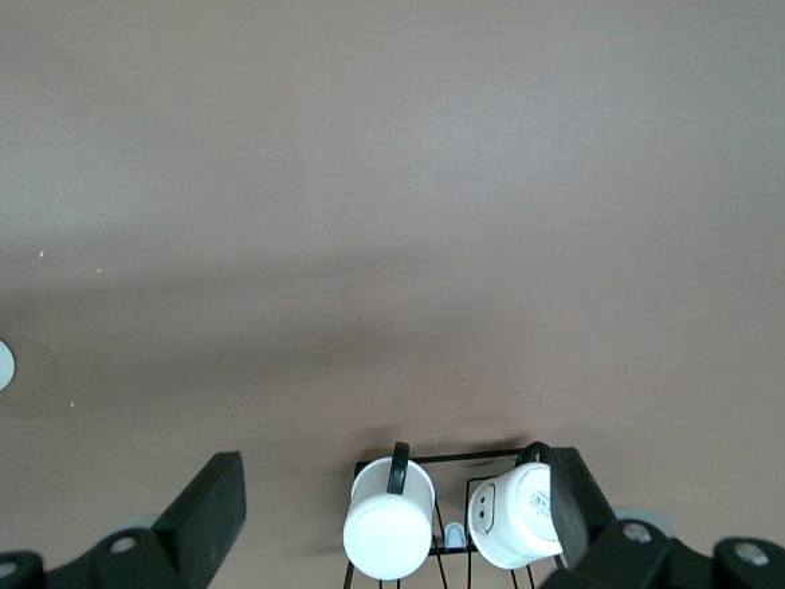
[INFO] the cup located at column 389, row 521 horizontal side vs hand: left
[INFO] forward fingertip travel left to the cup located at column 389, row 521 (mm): 307
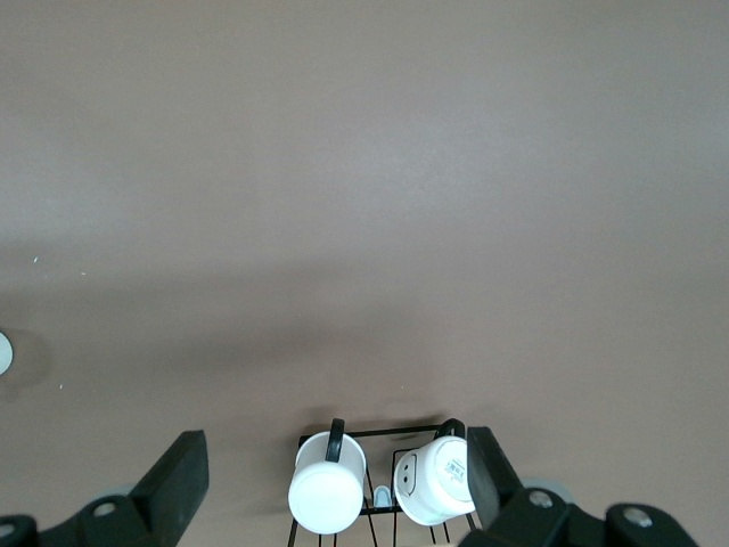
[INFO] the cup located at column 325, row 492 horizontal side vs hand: left
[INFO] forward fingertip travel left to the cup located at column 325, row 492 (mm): 311
